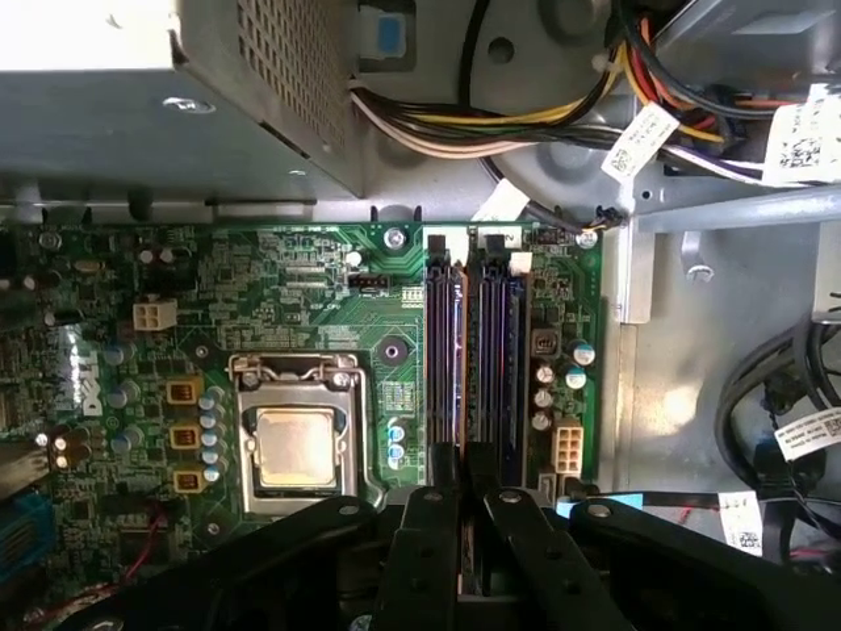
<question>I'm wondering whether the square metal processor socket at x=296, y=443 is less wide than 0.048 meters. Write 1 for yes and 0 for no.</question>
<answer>1</answer>
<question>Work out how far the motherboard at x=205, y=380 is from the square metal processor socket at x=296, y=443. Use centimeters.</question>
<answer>around 4.4 centimeters</answer>
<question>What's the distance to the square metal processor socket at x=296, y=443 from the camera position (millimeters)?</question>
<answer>around 203 millimeters</answer>
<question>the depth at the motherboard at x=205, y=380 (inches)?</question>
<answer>around 8.1 inches</answer>
